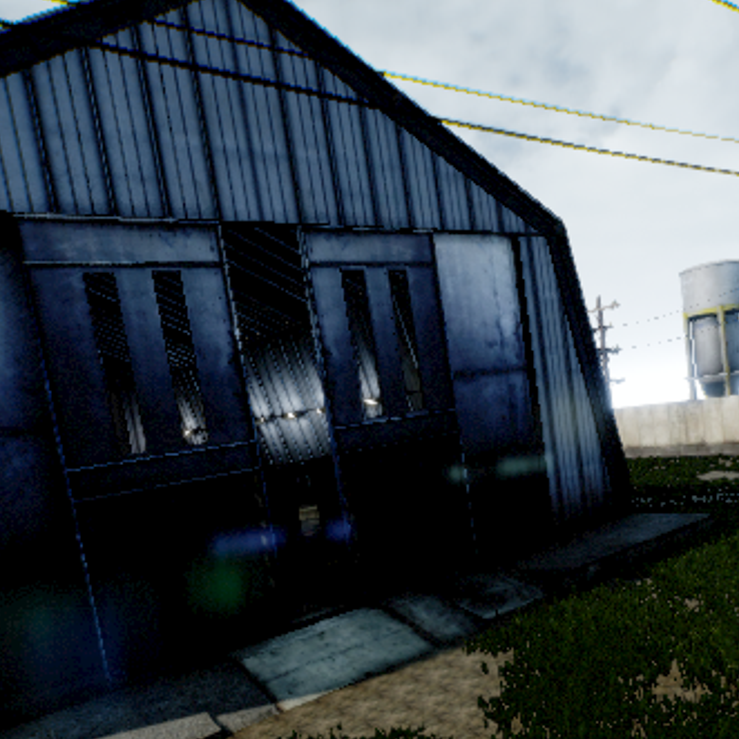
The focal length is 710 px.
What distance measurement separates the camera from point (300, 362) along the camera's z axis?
140ft

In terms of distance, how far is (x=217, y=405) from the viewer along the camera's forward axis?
1809cm

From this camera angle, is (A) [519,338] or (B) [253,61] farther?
(A) [519,338]

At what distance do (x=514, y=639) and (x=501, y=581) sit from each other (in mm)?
4452

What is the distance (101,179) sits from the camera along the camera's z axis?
17.6m

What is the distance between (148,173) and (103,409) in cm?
575

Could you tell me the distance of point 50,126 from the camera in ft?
56.3

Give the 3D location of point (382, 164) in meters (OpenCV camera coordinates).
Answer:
(0.47, -5.77, 22.31)

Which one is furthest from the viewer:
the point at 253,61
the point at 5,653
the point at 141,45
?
the point at 253,61

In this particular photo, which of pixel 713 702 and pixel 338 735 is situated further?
pixel 338 735

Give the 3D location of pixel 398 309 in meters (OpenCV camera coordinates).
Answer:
(1.45, -2.55, 34.36)

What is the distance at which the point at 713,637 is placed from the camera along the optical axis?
13.7m

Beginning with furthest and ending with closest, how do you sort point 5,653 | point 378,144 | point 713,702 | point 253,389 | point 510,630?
1. point 253,389
2. point 378,144
3. point 510,630
4. point 5,653
5. point 713,702

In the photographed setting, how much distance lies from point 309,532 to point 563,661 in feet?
71.5

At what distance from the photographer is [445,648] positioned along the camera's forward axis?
16733mm

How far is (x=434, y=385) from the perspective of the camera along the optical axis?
2211cm

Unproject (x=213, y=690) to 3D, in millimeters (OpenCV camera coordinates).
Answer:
(-3475, 7168, 15079)

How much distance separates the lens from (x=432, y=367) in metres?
22.1

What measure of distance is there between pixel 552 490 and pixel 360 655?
433 inches

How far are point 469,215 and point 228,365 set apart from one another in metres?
10.0

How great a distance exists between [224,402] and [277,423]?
96.9 ft

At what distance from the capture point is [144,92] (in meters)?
18.5

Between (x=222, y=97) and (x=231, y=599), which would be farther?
(x=222, y=97)
